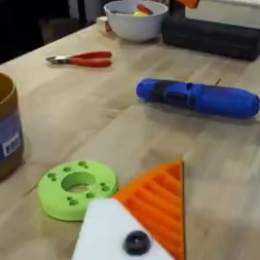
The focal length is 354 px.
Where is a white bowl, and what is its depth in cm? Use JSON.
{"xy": [135, 19], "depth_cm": 79.4}
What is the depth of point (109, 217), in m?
0.14
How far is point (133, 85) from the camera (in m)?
0.67
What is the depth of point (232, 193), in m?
0.43
